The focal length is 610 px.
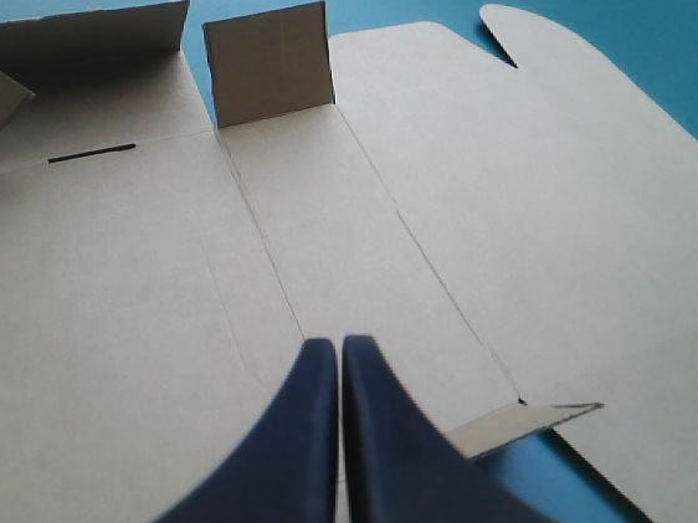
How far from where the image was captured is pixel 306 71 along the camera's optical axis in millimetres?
467

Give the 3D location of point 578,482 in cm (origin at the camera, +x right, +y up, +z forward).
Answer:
(12.1, -11.7, 34.0)

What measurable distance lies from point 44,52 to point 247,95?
0.516ft

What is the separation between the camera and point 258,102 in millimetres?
467

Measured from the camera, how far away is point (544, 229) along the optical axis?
439mm

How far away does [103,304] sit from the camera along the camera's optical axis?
1.218ft

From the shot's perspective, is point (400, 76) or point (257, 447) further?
point (400, 76)

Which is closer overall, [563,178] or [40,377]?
[40,377]

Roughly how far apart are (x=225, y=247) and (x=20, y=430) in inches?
6.02

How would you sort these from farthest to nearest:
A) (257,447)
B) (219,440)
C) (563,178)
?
(563,178), (219,440), (257,447)

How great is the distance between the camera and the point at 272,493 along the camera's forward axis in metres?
0.070

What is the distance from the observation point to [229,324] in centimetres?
37.2

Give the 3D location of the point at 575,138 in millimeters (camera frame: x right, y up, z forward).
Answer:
(183, 100, 499)

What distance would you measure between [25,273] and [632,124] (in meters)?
0.472

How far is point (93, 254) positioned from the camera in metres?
0.391

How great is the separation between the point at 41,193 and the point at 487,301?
307 mm

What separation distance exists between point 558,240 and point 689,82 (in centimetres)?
25.3

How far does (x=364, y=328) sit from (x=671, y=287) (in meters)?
0.210

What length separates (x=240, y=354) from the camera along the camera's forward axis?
362mm

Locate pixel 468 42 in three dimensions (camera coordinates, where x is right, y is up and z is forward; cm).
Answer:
(11.1, 20.3, 56.2)

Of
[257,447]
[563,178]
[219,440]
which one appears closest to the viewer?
[257,447]

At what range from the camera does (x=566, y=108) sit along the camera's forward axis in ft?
1.706
